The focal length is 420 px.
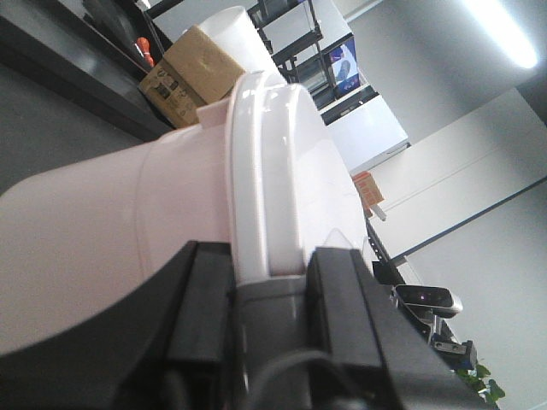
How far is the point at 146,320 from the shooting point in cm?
7.8

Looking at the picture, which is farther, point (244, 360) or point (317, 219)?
point (317, 219)

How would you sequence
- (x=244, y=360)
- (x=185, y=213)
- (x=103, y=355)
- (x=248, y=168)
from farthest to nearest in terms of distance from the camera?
1. (x=185, y=213)
2. (x=248, y=168)
3. (x=244, y=360)
4. (x=103, y=355)

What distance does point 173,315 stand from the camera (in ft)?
0.272

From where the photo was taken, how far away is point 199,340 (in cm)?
7.8

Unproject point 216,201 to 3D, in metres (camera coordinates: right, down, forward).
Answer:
(-0.016, 0.005, 0.140)

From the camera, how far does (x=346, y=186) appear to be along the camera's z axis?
21.0cm

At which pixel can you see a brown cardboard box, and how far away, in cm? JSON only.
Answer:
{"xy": [184, 72], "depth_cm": 125.3}

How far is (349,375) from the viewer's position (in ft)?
0.240

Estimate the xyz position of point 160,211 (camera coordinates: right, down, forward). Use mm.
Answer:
(-38, 9, 153)

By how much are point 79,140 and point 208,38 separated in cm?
49.5

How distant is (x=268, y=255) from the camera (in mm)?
107

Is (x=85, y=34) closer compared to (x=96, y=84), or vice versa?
(x=96, y=84)

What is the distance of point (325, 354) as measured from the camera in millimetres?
77

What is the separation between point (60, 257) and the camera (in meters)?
0.170

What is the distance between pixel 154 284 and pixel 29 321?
0.104 m

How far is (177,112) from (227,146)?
116.4 cm
